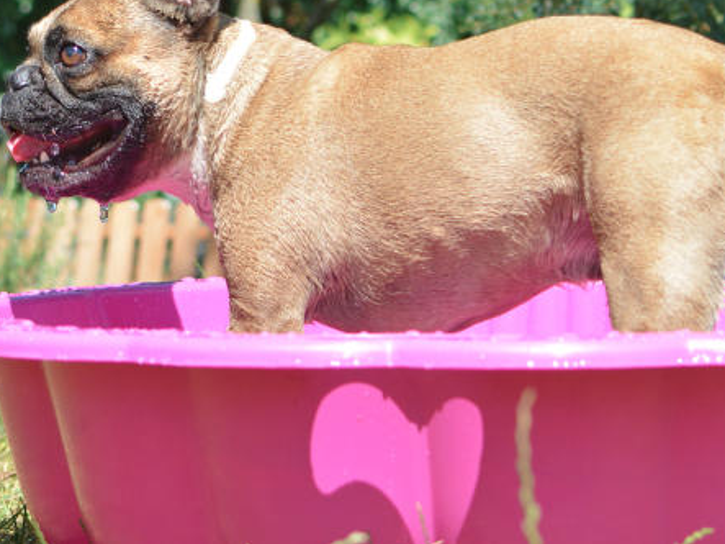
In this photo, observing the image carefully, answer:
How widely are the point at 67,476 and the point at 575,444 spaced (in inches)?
37.9

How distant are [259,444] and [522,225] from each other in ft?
2.21

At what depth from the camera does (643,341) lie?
6.57ft

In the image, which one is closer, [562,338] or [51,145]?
[562,338]

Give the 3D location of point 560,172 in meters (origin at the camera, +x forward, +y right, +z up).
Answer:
(2.48, 0.35, 0.18)

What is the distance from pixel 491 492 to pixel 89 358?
653mm

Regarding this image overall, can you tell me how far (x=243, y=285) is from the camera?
2.67 metres

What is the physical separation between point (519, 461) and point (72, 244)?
526 centimetres

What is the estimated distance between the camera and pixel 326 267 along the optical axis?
270 cm

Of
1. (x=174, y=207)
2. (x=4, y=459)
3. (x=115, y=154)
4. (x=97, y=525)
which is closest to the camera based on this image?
(x=97, y=525)

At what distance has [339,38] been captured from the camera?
11.0 m

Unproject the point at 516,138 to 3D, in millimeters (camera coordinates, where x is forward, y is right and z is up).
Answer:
(2512, 278, 241)

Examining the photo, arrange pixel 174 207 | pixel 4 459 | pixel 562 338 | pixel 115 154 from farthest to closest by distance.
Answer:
pixel 174 207, pixel 4 459, pixel 115 154, pixel 562 338

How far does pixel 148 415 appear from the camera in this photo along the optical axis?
7.56 feet

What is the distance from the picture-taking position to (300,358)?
2068 millimetres

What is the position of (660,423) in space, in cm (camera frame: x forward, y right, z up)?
(213, 45, -23)

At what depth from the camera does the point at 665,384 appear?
210 cm

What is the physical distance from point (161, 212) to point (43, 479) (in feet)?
14.8

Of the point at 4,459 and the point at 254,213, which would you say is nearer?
the point at 254,213

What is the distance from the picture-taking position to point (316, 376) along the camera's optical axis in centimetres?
215

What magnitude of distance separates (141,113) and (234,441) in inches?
36.5

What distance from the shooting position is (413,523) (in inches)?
88.7

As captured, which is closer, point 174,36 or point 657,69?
point 657,69
